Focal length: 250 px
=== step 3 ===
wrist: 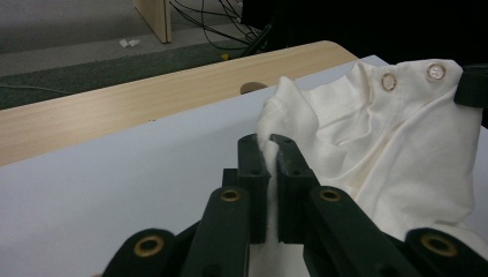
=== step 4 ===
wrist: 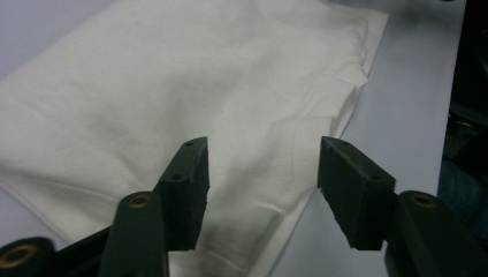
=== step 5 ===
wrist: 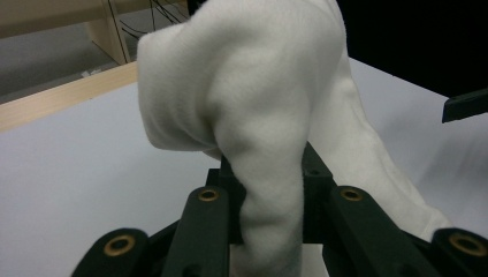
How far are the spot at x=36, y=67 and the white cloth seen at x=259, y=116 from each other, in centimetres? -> 211.0 cm
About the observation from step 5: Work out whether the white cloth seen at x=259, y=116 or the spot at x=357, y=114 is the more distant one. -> The spot at x=357, y=114
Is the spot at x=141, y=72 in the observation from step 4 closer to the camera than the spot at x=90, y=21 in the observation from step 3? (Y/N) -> Y
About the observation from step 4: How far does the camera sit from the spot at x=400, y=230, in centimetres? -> 6.2 cm
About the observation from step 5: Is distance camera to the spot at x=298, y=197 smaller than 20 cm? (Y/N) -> Y
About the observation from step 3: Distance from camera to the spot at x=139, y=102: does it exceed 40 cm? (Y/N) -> N
